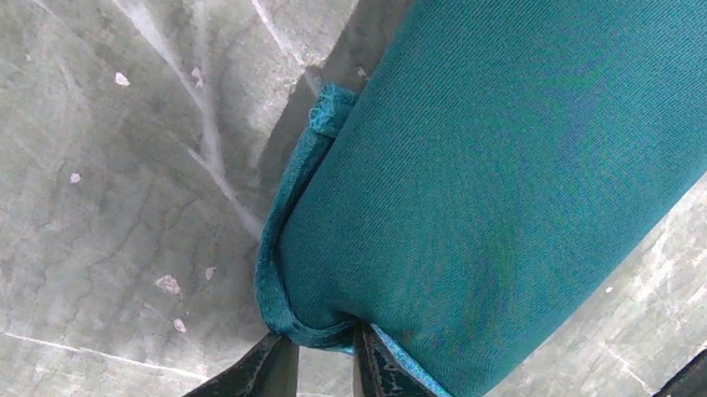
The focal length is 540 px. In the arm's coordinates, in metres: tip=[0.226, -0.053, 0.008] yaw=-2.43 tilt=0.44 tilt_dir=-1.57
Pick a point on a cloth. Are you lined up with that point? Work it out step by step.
Cloth: at (571, 81)
Going straight down, the gripper lands at: (322, 331)
Gap right in the picture ≈ 0.051 m
Gap up in the picture ≈ 0.068 m
Picture right, in the arm's axes = (cos(yaw), sin(yaw)) = (cos(-2.43), sin(-2.43)) = (-0.757, -0.653)
Picture up, in the arm's axes = (-sin(yaw), cos(yaw)) = (0.653, -0.757)
Move = gap right * picture right + gap up * picture up = 0.051 * (-0.757, -0.653) + 0.068 * (0.653, -0.757) = (0.006, -0.085) m
Target = tip + move = (0.226, -0.053) + (0.006, -0.085) = (0.232, -0.138) m
Distance to move = sqrt(0.006^2 + (-0.085)^2) = 0.085 m
Lined up (within 0.02 m)? 0.085 >= 0.02, so no
